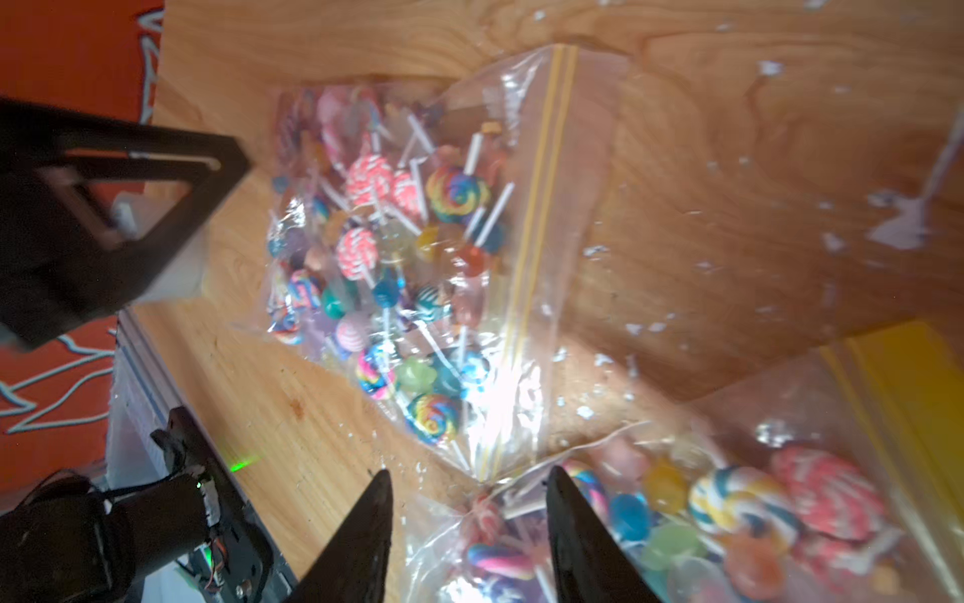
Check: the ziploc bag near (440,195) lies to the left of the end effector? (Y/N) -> Y
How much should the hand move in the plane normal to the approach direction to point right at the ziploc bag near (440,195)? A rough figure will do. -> left: 2 centimetres, up: 5 centimetres
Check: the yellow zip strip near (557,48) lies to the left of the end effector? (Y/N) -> N
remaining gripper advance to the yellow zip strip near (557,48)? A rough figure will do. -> 11 centimetres
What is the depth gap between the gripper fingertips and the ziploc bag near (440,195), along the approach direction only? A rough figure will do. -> 11 centimetres
